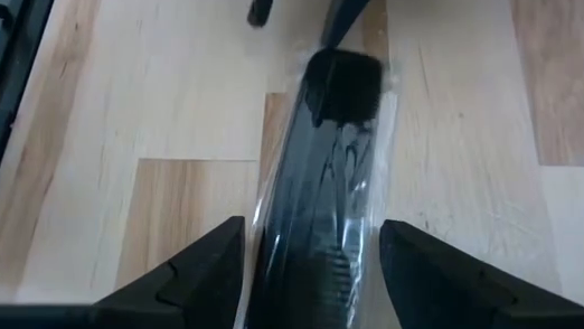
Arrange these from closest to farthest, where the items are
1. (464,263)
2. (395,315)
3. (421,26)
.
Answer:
1. (464,263)
2. (395,315)
3. (421,26)

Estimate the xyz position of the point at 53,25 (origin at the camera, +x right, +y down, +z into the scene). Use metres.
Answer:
(-0.088, -0.051, 0.130)

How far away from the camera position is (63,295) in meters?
0.100

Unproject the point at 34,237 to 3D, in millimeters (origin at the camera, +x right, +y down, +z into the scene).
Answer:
(-78, 22, 106)

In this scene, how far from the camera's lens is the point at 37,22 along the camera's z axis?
0.132 m

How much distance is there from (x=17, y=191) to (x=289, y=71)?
94mm

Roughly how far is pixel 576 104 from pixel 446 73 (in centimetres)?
3.7

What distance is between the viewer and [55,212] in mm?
108

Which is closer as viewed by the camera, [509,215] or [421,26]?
[509,215]

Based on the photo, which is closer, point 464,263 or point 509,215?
point 464,263

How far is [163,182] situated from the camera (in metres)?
0.109

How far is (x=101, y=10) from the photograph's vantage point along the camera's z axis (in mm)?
131

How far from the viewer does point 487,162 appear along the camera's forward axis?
0.343 feet

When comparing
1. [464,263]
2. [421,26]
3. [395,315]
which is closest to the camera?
[464,263]

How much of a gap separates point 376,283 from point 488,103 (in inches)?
2.48

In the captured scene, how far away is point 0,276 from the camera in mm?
103

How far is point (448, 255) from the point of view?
0.261 feet

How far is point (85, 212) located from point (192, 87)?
0.051m

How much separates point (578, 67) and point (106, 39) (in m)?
0.154

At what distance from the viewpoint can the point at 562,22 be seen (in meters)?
0.117

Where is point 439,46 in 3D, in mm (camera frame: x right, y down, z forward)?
(47, -38, 117)

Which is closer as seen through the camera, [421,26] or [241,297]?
[241,297]

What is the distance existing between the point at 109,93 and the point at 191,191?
0.047 m
